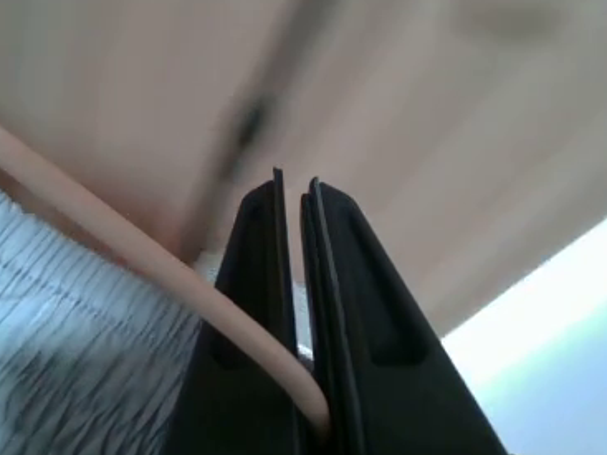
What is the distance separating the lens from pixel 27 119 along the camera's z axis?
644 mm

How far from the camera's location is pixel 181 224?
84.1 cm

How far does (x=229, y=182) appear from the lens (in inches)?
32.20

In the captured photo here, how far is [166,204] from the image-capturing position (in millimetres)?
811

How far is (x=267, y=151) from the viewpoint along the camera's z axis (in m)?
0.774
